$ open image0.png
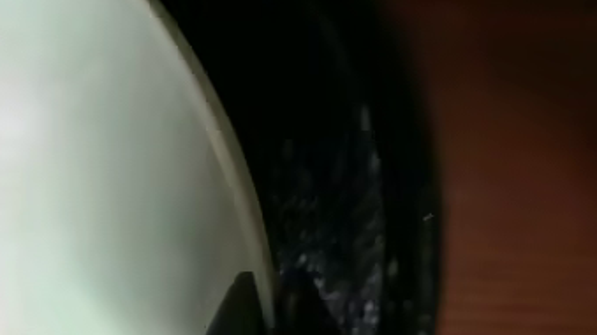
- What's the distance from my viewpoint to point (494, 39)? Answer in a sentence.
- That's 21.2 cm.
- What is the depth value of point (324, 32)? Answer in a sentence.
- Point (324, 32) sits about 20.7 cm away.
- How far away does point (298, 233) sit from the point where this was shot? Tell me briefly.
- Roughly 21.3 cm from the viewpoint.
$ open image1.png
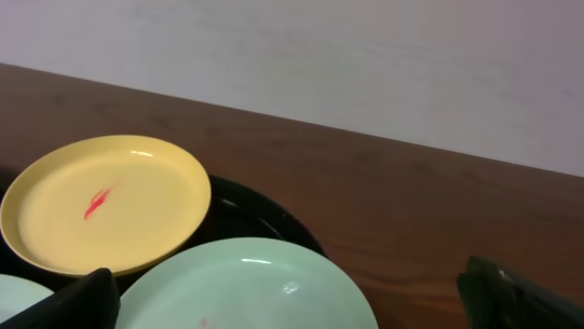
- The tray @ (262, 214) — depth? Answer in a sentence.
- I'd estimate 37.6 cm.
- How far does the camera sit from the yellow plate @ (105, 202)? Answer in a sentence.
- It's about 34.2 cm away.
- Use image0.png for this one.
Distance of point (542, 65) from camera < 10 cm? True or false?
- false
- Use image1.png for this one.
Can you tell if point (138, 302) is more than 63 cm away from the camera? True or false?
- false
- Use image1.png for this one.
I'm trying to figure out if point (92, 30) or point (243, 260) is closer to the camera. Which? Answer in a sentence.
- Point (243, 260) is closest.
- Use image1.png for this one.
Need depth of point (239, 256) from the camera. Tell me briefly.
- Roughly 30.4 cm.
